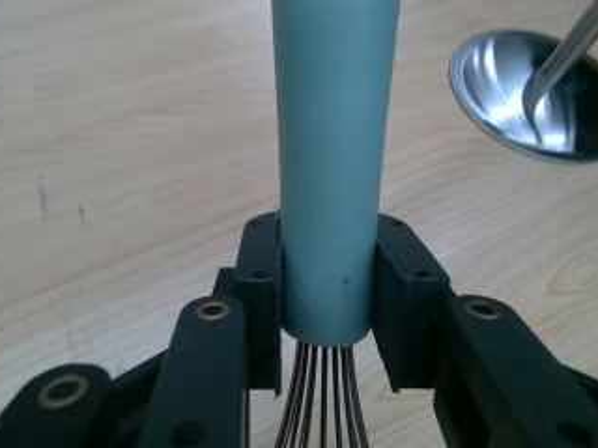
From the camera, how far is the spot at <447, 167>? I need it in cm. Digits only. 29.1
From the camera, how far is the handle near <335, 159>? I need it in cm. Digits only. 7.9
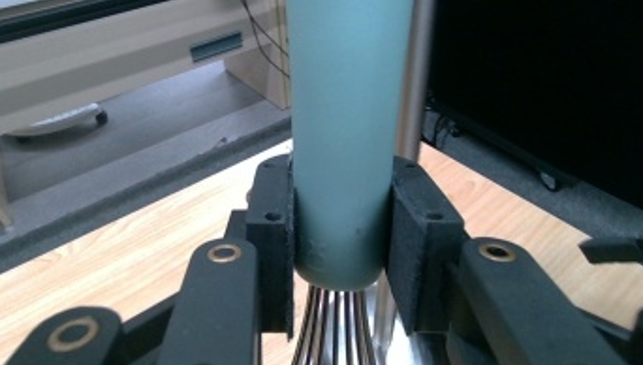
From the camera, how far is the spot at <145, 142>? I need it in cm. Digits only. 170.2
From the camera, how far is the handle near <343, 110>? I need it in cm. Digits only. 7.8
